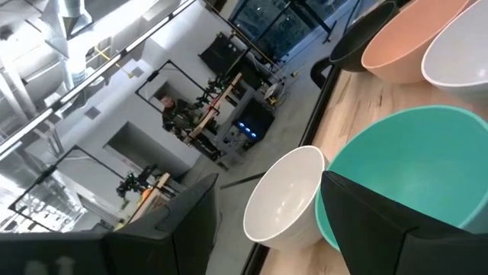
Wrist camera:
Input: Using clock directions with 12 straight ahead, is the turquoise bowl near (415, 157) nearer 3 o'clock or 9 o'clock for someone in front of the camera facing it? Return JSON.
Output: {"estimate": "9 o'clock"}
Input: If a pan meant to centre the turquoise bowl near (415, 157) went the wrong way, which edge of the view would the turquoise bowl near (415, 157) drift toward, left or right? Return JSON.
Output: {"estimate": "right"}
